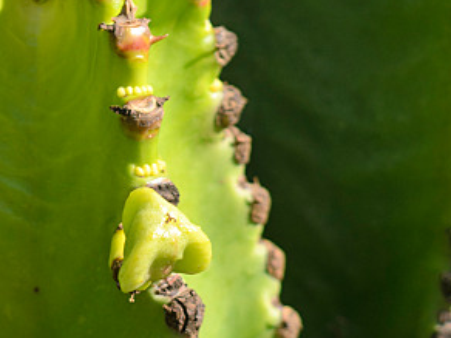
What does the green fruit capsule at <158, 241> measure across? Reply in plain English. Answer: Something like 1.0 cm.
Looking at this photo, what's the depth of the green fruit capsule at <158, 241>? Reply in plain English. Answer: It's 25.4 cm away.
